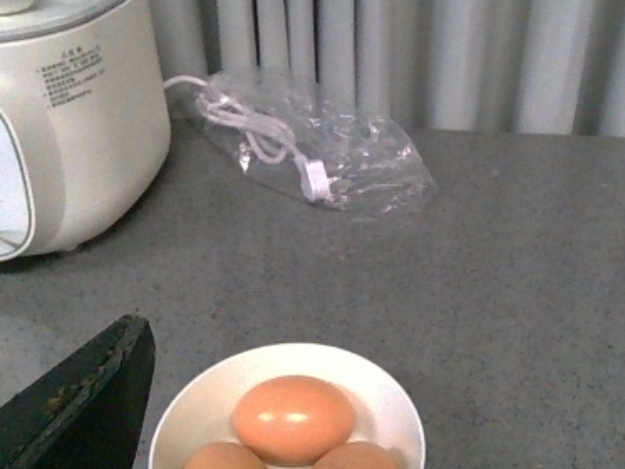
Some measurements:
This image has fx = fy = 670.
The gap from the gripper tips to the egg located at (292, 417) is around 22.4 cm.
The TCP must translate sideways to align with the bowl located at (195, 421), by 8.3 cm to the left.
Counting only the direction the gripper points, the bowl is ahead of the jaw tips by 13.5 cm.
